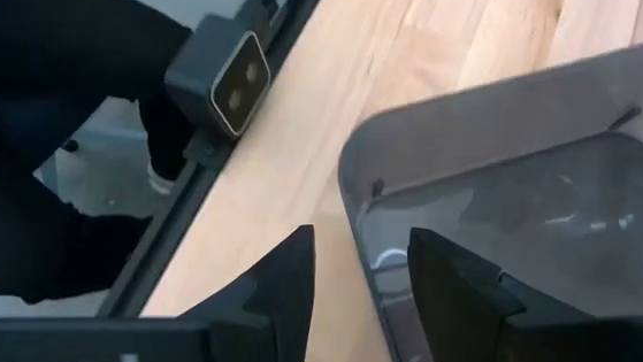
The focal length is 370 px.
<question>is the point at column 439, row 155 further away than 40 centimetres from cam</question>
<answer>No.</answer>
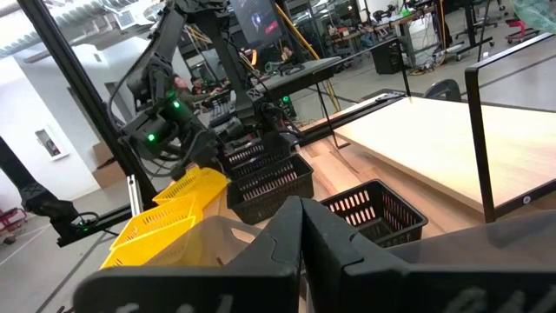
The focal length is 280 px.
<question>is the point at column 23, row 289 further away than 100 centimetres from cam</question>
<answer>Yes.</answer>
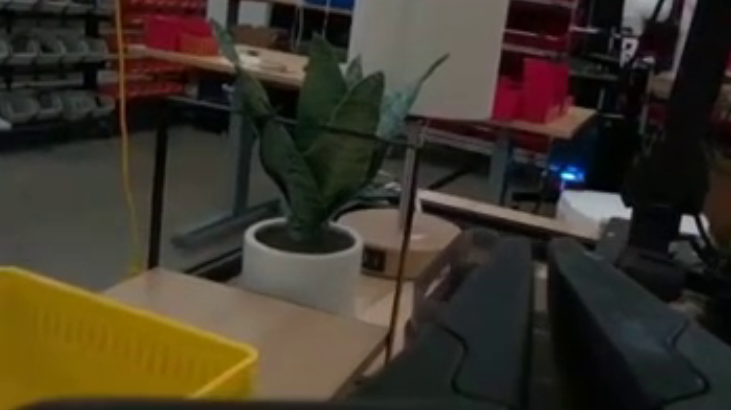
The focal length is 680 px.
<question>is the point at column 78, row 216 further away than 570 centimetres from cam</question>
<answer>No.</answer>
